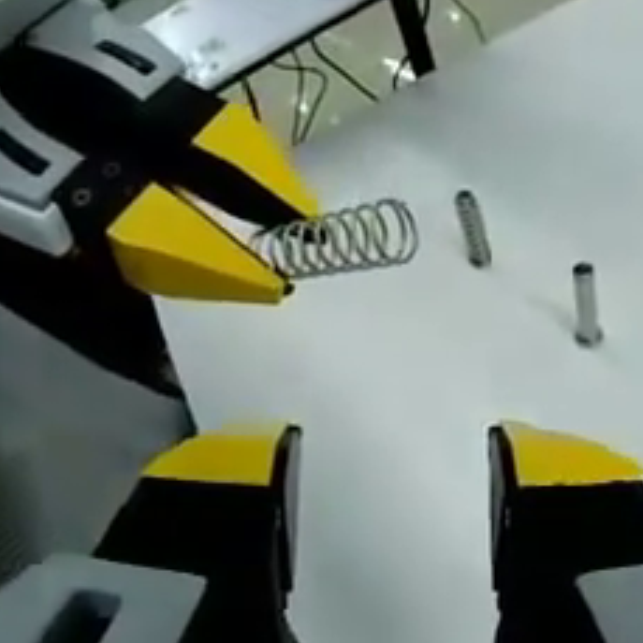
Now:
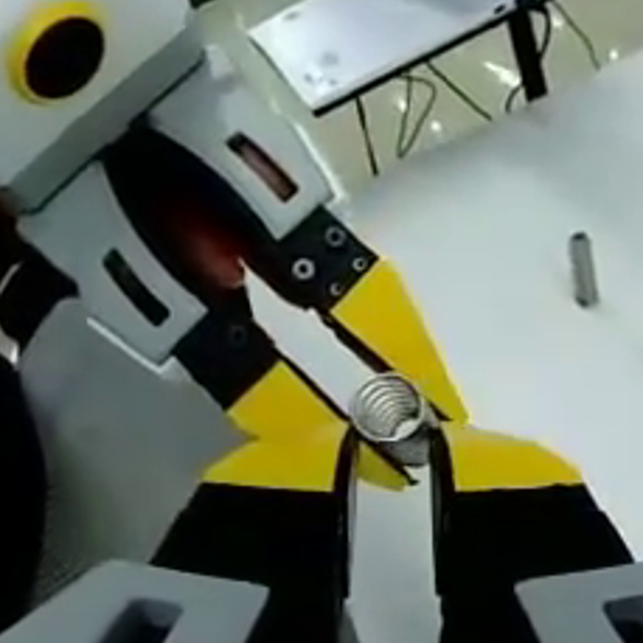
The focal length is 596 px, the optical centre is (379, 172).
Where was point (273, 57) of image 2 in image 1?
[160, 45]
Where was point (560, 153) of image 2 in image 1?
[448, 122]
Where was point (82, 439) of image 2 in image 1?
out of view
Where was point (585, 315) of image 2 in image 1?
[479, 274]
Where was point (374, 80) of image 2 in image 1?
[258, 61]
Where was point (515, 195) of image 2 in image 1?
[404, 166]
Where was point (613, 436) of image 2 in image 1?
[516, 388]
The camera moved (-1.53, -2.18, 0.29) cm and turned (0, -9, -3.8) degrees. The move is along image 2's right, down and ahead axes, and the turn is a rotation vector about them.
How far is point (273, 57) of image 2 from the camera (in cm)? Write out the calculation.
Match in image 1: (160, 45)
Lens distortion: too large to triangulate
Depth by eye ≈ 64.3 cm
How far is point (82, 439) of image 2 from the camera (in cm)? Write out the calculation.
Match in image 1: out of view, so can't triangulate
Depth by eye ≈ 24.9 cm
